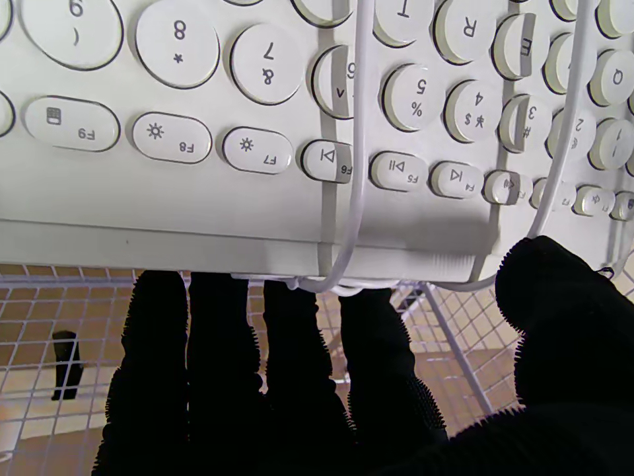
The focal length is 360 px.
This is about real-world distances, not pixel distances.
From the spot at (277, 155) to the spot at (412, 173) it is 36 millimetres.
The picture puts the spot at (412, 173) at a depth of 96 millimetres.
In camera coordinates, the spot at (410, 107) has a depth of 90 millimetres.
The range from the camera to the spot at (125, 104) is 78 millimetres.
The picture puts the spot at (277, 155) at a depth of 88 millimetres.
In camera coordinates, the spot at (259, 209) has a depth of 94 millimetres.
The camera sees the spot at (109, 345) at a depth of 318 millimetres.
